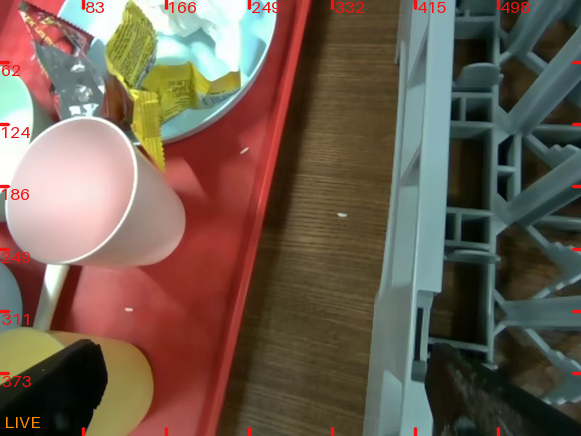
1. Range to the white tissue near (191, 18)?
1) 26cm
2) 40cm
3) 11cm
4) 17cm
1
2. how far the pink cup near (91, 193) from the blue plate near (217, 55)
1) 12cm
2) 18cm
1
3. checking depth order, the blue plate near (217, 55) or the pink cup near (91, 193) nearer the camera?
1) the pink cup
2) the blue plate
1
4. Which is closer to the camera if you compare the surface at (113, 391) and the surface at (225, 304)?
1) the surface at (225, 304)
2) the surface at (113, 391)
2
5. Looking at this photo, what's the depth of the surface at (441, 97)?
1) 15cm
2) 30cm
1
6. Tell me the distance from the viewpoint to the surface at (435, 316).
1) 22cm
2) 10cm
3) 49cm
1
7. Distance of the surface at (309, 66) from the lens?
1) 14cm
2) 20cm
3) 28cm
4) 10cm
3
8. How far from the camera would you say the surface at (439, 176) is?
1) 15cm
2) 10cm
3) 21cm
1
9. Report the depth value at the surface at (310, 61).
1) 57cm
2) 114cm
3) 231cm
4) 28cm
4
